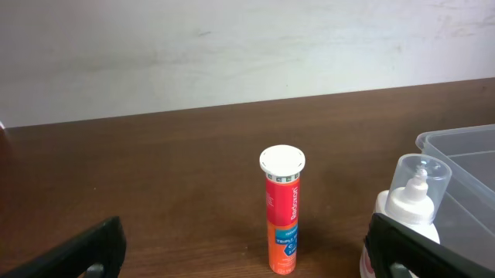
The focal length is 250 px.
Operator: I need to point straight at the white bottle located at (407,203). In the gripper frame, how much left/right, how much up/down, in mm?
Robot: The alignment correction needed for the white bottle located at (407,203) in the gripper's own frame is 120 millimeters to the right and 53 millimeters down.
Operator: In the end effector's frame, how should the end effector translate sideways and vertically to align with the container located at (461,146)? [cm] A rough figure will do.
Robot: Aligning the claw with the container located at (461,146) in the tool frame takes 23 centimeters to the right and 5 centimeters down.
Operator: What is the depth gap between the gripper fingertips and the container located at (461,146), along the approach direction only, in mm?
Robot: 166 millimeters ahead.
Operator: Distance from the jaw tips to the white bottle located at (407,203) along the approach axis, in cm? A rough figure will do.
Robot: Close to 8 centimeters.
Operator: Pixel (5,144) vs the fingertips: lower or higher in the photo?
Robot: Pixel (5,144) is higher in the photo.
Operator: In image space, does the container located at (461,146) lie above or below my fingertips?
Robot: The container located at (461,146) appears above the fingertips in the photo.
